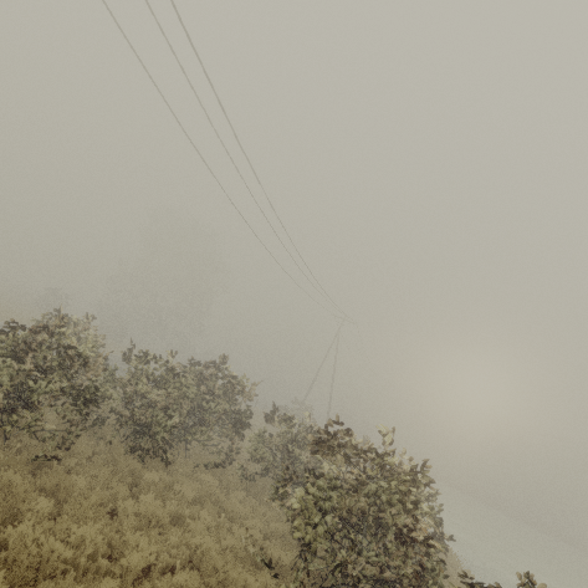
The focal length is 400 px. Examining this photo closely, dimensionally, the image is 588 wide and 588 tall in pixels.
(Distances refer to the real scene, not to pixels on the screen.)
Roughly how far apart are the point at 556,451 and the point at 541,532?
1852cm

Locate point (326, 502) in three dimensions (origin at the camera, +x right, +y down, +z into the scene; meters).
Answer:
(0.56, 3.73, 6.83)

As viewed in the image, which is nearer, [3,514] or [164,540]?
[3,514]

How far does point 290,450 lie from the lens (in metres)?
12.2

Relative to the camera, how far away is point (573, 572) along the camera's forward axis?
31.1 m

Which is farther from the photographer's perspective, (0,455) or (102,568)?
(0,455)

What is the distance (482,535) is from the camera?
29.1 meters

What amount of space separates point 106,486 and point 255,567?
3.77 metres

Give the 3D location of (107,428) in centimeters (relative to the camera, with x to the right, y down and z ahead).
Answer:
(-572, 415, 1161)

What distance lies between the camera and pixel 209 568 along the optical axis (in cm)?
676

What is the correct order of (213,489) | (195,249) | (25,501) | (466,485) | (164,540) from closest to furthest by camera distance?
(25,501)
(164,540)
(213,489)
(195,249)
(466,485)

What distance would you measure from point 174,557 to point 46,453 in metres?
3.71

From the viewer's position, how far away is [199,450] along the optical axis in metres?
15.2

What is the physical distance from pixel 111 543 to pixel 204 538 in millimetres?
1799

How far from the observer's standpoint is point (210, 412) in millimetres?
12486

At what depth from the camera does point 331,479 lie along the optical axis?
7000 mm

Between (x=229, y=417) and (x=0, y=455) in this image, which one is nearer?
(x=0, y=455)

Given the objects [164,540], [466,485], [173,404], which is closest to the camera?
[164,540]
